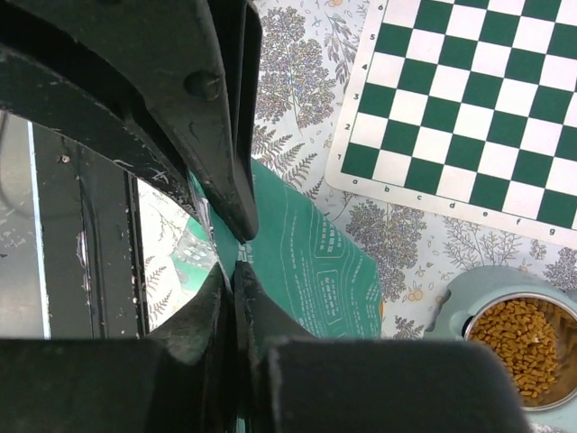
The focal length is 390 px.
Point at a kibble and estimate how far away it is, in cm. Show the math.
Pixel: (514, 329)
Edge pixels: (493, 307), (557, 379)
Span in pixels = √((557 - 493)² + (379 - 307)²) = 96 px
Real span ≈ 9.5 cm
Distance from the camera = focal length · real span / span in pixels = 390 · 9.5 / 96 = 38.6 cm
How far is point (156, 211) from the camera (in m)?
0.491
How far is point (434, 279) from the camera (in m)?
0.446
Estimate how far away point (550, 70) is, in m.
0.434
